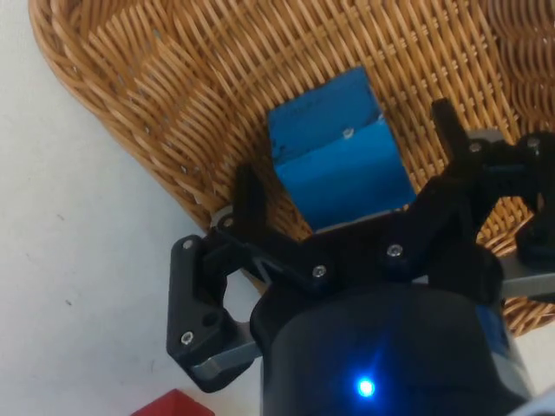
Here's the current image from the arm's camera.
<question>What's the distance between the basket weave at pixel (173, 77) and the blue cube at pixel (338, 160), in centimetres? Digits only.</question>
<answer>8.1</answer>
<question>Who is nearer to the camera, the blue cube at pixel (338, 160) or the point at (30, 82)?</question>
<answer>blue cube at pixel (338, 160)</answer>
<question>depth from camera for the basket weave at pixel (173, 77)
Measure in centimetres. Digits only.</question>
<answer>23.1</answer>
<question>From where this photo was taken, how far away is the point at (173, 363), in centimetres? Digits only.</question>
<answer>39.4</answer>
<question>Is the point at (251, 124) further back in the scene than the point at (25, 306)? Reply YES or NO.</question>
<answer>NO</answer>
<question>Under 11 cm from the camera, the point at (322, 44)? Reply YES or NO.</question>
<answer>NO</answer>
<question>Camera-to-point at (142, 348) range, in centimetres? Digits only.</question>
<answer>38.0</answer>
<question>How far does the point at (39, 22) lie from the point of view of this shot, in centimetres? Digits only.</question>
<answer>18.1</answer>
